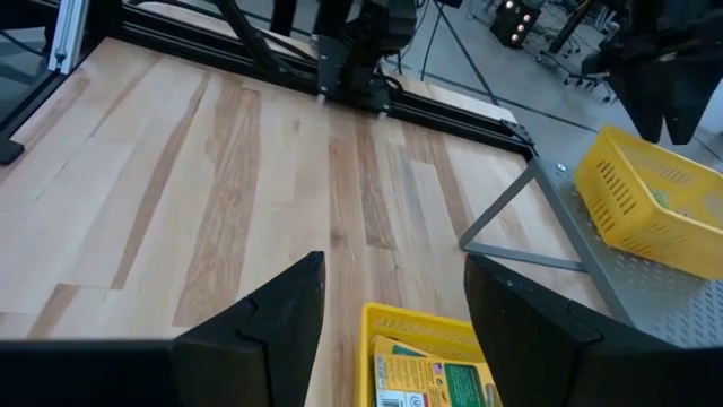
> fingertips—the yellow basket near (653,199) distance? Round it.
26 centimetres
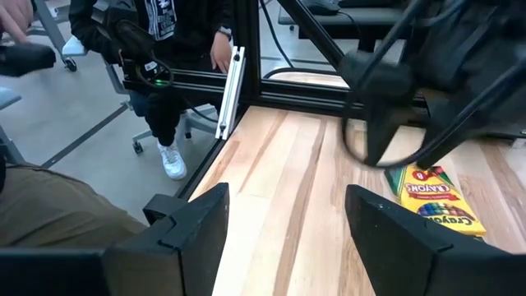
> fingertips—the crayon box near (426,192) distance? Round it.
27 centimetres
